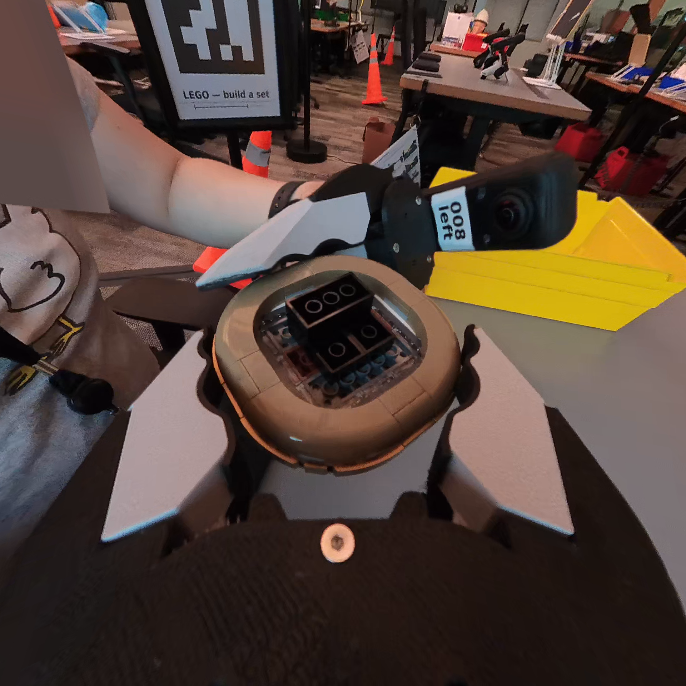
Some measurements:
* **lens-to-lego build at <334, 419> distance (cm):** 9.5
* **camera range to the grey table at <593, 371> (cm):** 34.7
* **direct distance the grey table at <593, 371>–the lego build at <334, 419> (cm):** 39.6
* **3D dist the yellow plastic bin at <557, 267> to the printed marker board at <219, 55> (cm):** 65.0
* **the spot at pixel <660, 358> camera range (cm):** 37.2
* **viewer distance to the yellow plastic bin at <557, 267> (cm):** 33.2
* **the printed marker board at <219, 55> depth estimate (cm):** 50.7
